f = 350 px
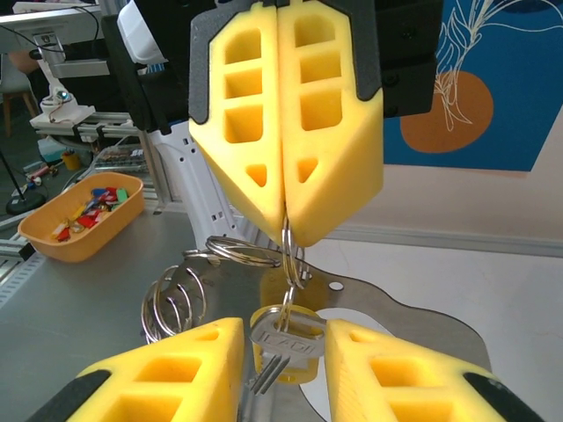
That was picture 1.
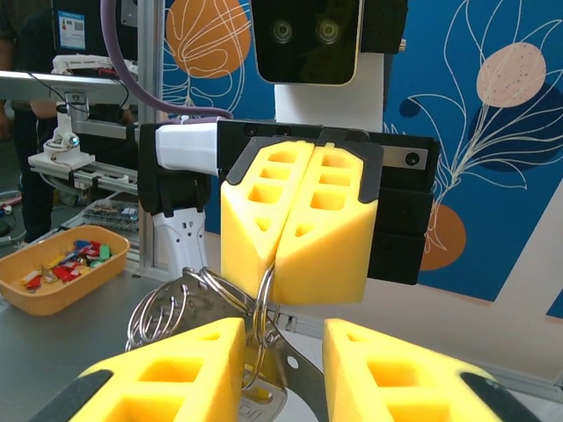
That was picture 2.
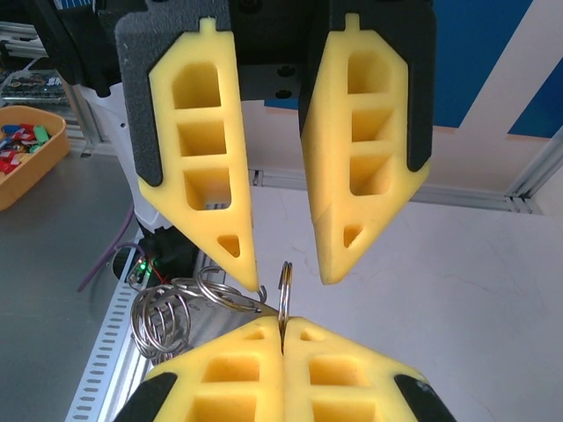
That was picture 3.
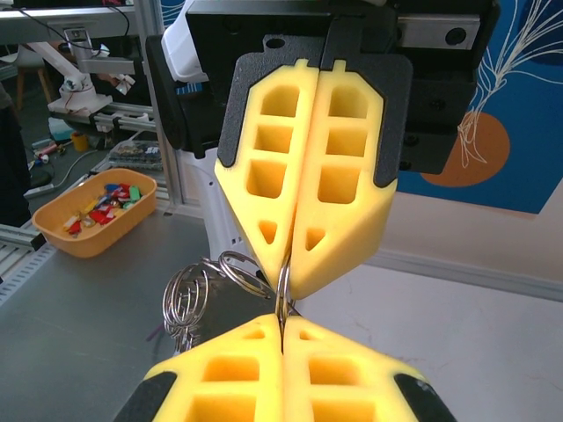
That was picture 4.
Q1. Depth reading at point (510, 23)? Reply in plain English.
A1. Somewhere near 517 mm.

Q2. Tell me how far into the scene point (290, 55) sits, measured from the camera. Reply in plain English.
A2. I'd estimate 103 mm.

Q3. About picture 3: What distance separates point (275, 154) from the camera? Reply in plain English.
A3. 801 mm.

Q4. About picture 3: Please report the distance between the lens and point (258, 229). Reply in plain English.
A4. I'd estimate 665 mm.

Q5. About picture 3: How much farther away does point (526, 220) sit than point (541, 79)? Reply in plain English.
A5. It's 114 mm farther away.

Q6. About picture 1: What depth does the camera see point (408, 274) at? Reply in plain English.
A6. 646 mm or so.

